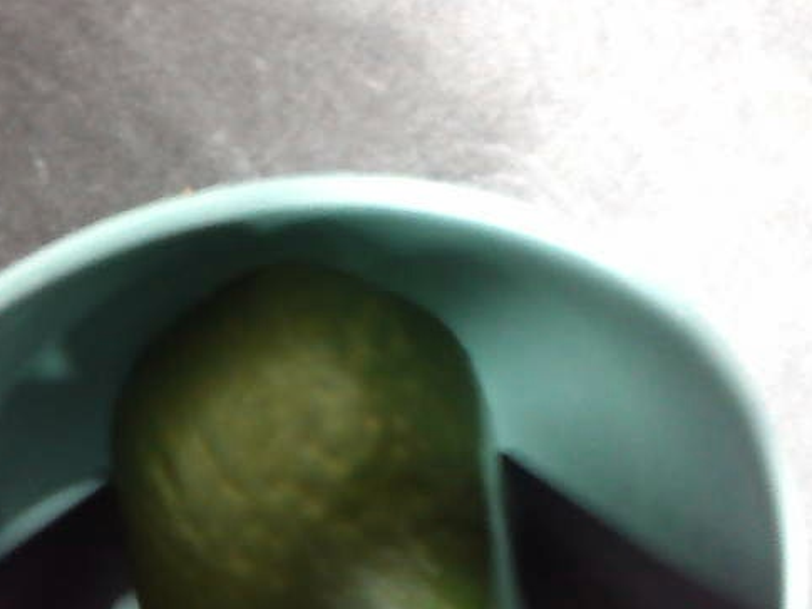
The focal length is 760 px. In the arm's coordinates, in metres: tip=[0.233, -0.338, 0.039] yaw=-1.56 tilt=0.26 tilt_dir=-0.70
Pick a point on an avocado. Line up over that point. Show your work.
Avocado: pixel (307, 475)
Going straight down, the gripper lands at: (328, 474)
Error right in the image ≈ -0.009 m
Error up in the image ≈ 0.015 m
Image right, in the arm's axes = (cos(yaw), sin(yaw)) = (cos(-1.56), sin(-1.56)) = (0.011, -1.000)
Image up, in the arm's axes = (-sin(yaw), cos(yaw)) = (1.000, 0.011)
Move = error right × image right + error up × image up = -0.009 × (0.011, -1.000) + 0.015 × (1.000, 0.011) = (0.015, 0.009) m
Target = tip + move = (0.233, -0.338) + (0.015, 0.009) = (0.248, -0.329) m
Length of the move = √(0.015² + 0.009²) = 0.017 m
Already lined up (within 0.02 m)? 0.017 < 0.02, so yes
